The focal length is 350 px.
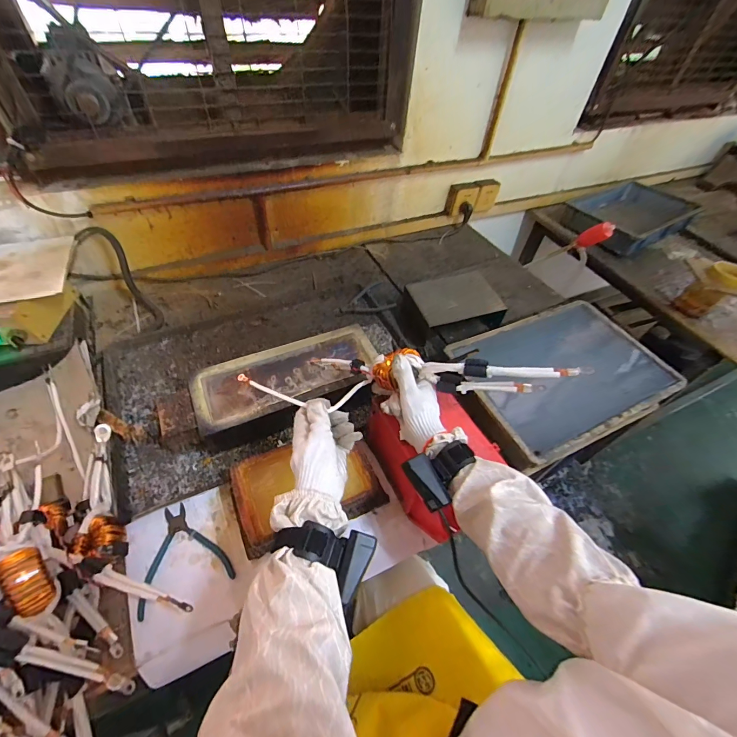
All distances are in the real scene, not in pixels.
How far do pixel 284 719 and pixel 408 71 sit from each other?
1155 mm

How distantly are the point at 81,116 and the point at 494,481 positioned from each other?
1.001 m

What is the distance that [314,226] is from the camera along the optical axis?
3.408 ft

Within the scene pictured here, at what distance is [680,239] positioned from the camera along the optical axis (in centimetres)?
138.5

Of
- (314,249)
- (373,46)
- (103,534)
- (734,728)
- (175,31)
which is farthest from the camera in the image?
(314,249)

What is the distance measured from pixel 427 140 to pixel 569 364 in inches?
28.55

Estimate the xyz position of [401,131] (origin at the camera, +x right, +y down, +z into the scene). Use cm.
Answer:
(9.0, -64.0, 95.8)

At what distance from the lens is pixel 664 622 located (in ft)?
0.809

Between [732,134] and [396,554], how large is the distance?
2.511 metres

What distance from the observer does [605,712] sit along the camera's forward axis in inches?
9.18

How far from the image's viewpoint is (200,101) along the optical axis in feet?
2.428

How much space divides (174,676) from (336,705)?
1.025 feet

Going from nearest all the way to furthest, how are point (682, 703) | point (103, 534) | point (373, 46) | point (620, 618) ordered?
1. point (682, 703)
2. point (620, 618)
3. point (103, 534)
4. point (373, 46)

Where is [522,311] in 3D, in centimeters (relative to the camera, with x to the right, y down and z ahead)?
(44.6, -16.5, 103.0)

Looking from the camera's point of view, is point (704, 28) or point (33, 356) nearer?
point (33, 356)

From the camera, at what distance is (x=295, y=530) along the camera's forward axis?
36.7 cm

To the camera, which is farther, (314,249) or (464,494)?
(314,249)

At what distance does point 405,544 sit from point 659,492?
1.585 meters

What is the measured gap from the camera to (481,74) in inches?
36.54

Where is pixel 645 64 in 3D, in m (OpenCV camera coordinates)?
(1.047, -1.149, 1.339)

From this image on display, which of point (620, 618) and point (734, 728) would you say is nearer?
point (734, 728)

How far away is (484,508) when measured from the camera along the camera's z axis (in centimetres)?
40.1

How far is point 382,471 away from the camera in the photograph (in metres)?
0.633
